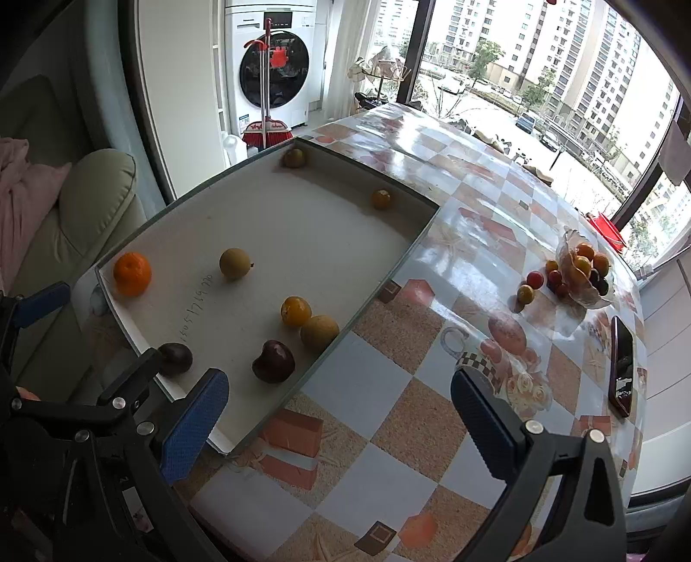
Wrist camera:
**Find the distance between the surface at 261,510 and the camera. Give it in centimetres.**
12.9 centimetres

**Guess how far the surface at 502,176 is from the lens. Give it in centimetres.**
40.3 centimetres

**Need to know if the surface at 210,163 is further from the camera than the surface at 310,222.**
yes

**Please compute the straight-line distance between the surface at 157,237 and the surface at 210,163. Give it in centimetres.**
87.0 centimetres

**hey which is further back, the surface at 157,237 or the surface at 506,273**
the surface at 506,273

**Find the distance between the surface at 352,285 and the camera. Give it in centimetres.**
23.0 centimetres

**need distance the surface at 310,222 to the surface at 261,510
Give it in centimetres.**
25.7 centimetres

